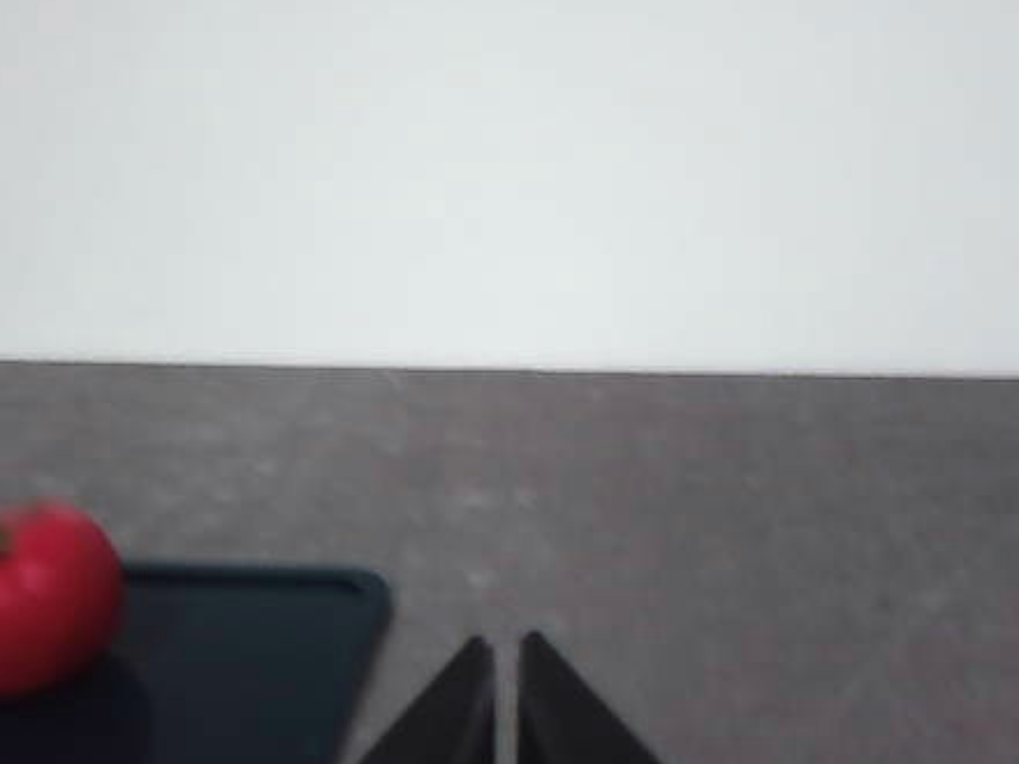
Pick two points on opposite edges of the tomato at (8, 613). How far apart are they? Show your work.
Actual size: about 7.1 cm
Edge pixels: (8, 512), (8, 695)
Apparent size = 695 - 512 = 183 px
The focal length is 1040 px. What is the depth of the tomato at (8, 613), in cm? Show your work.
Distance = focal length * actual size / apparent size = 1040 * 7.1 / 183 = 40.3 cm
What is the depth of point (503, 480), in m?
0.594
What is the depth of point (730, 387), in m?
0.711
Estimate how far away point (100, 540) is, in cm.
42.5
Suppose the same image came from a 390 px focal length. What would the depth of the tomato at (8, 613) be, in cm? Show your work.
Distance = focal length * actual size / apparent size = 390 * 7.1 / 183 = 15.1 cm
